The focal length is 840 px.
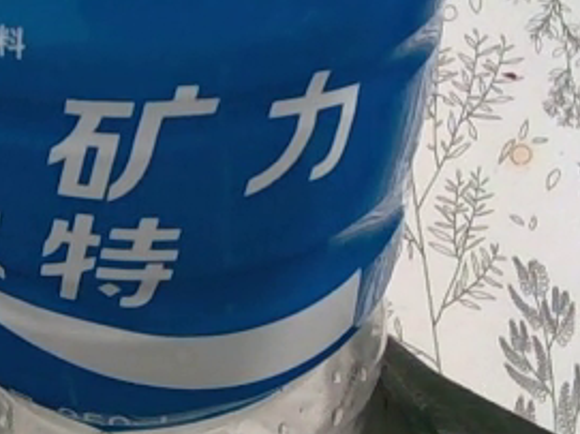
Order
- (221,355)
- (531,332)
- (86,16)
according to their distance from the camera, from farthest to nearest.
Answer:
(531,332) → (221,355) → (86,16)

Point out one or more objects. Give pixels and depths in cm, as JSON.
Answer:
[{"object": "blue-labelled bottle", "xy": [129, 172], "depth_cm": 6.2}]

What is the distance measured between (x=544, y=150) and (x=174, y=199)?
0.281 meters

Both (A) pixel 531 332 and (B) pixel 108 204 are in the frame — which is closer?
(B) pixel 108 204

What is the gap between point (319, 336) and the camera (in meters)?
0.084

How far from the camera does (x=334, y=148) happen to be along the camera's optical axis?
0.070 metres

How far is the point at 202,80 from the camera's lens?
0.197 feet

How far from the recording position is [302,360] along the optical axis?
8.4cm

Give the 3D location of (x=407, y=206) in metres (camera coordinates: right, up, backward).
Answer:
(0.043, 0.004, -0.325)

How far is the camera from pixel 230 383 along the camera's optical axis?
79 millimetres

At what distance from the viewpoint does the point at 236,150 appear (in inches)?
2.52

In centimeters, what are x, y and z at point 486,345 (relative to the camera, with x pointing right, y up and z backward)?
(6.9, -4.6, -31.4)

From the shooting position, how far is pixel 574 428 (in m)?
0.305

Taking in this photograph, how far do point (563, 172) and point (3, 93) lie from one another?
0.952 feet

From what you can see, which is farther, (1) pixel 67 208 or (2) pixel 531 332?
(2) pixel 531 332

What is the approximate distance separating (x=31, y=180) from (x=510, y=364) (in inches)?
10.74

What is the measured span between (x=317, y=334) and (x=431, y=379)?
3.0 cm

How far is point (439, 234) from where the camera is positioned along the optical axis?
323 millimetres
